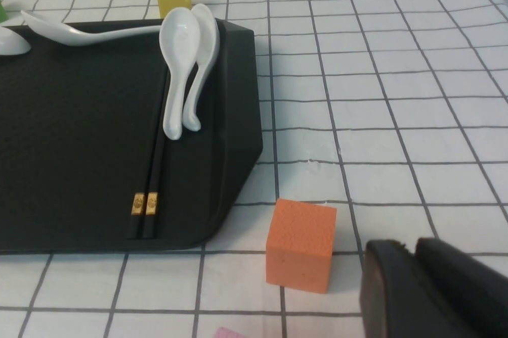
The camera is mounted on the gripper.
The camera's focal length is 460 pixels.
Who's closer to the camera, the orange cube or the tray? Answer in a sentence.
Weighing the orange cube against the tray for camera distance, the nearer is the orange cube.

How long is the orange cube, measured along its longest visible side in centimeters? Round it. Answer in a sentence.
The estimate for the length of the orange cube is 5 centimeters.

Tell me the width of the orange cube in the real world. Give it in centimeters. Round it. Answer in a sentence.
The real width of the orange cube is roughly 3 centimeters.

